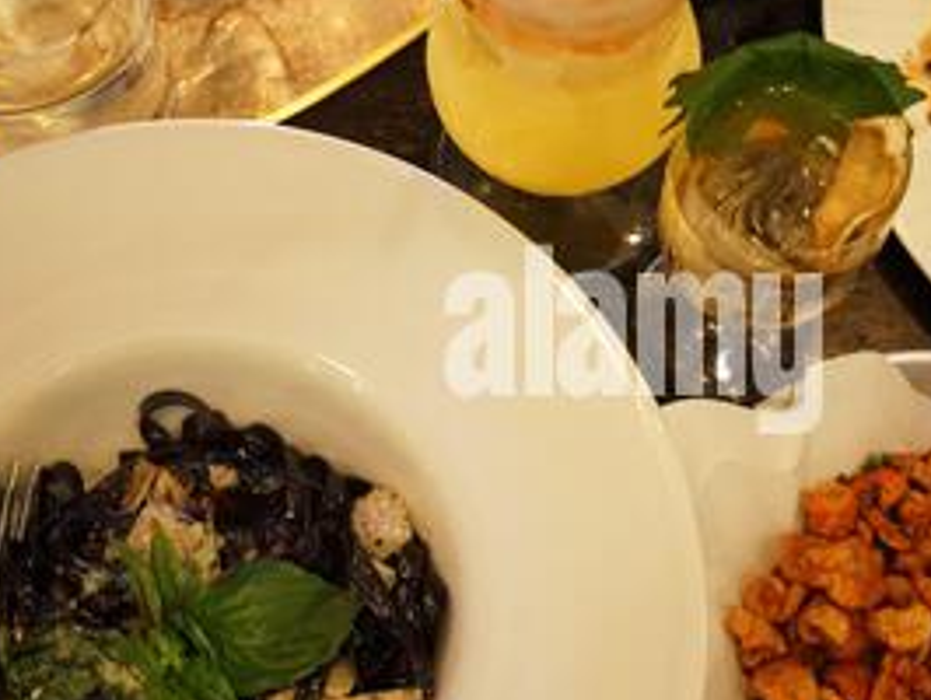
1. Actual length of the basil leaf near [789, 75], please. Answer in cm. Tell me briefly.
My estimate is 6.9 cm.
